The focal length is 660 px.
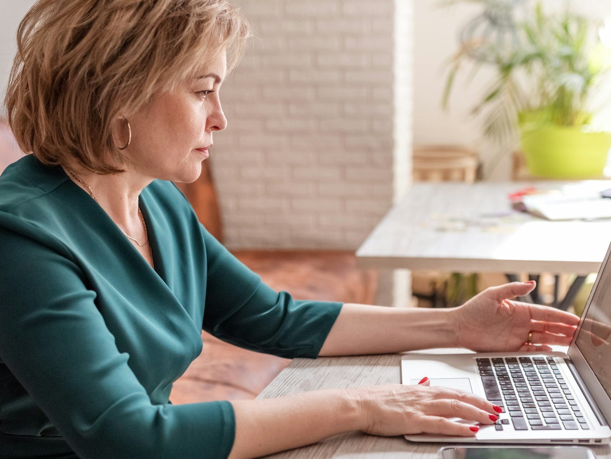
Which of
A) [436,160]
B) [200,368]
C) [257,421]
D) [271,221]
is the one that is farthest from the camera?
[436,160]

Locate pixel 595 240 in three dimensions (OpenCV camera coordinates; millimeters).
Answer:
(768, 30, 1732)

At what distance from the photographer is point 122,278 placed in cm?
97

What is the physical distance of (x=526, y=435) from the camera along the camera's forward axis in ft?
2.58

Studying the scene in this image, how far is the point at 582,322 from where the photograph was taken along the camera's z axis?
3.28 feet

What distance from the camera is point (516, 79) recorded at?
14.6ft

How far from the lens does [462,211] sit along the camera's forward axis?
225cm

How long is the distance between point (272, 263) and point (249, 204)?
1.36 feet

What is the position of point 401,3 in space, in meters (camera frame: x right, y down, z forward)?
(0.43, -1.01, 2.95)

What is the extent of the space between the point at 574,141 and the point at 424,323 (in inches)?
86.8

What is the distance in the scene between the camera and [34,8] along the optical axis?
3.29 ft

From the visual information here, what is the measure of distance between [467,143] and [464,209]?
2582 mm

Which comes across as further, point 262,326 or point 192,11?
point 262,326

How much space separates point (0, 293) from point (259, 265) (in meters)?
2.12

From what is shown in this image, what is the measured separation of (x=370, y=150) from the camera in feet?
9.88

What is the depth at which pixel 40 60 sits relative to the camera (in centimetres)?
96

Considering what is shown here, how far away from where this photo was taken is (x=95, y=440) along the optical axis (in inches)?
29.6

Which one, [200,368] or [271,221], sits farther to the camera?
[271,221]

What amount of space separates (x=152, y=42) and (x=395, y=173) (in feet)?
7.22

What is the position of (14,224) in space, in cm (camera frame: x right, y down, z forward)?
(-36, -1, 82)

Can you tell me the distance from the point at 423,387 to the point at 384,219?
1.29 metres

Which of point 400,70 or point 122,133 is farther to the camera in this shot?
point 400,70

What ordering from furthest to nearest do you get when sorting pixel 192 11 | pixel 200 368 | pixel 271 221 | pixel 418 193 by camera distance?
1. pixel 271 221
2. pixel 418 193
3. pixel 200 368
4. pixel 192 11
